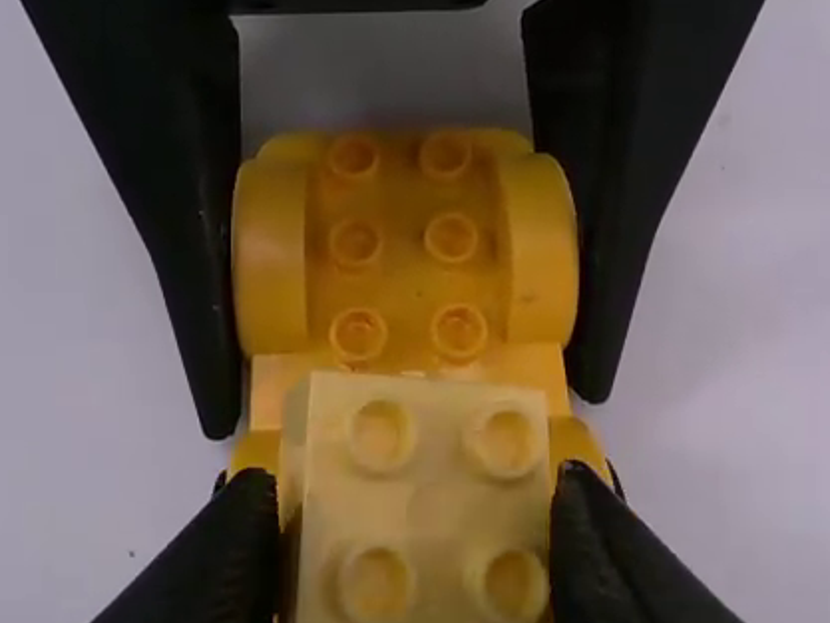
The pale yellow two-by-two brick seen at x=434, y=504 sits 0.6 cm from the gripper's fingertips.
